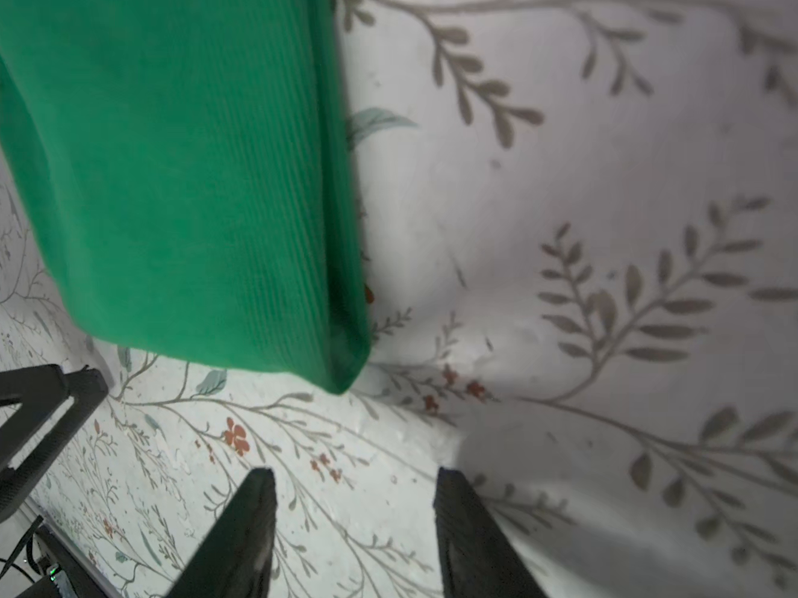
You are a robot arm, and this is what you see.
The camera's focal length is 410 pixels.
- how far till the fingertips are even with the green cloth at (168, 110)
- 0.047 m from the fingertips.
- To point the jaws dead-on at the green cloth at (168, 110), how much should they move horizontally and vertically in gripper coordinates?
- You'd move 0.046 m to the left and 0.074 m up.
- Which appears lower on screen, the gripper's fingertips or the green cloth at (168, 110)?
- In the image, the gripper's fingertips appear lower than the green cloth at (168, 110).
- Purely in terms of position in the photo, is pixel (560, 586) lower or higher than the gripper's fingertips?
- In the photo, pixel (560, 586) appears lower than the gripper's fingertips.
